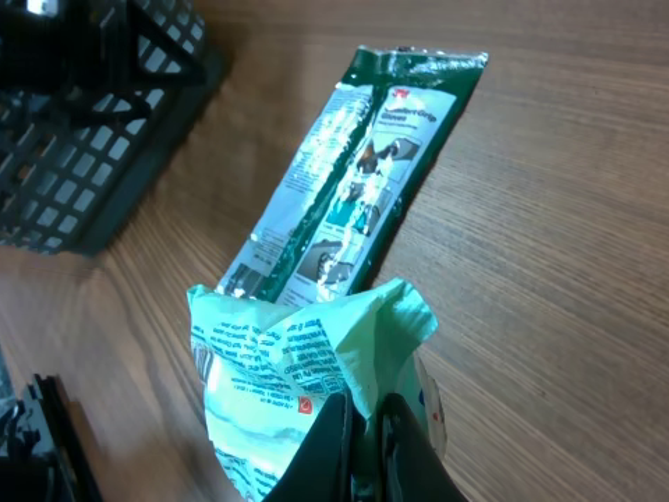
Of the spot at pixel x=452, y=391 and the spot at pixel x=331, y=250, which one is farther from the camera?
The spot at pixel x=331, y=250 sits farther back.

What distance is the spot at pixel x=116, y=223 from the camera at?
Roughly 57.7 centimetres from the viewpoint.

What's the depth to the spot at pixel x=77, y=458?
About 43.7 centimetres from the camera.

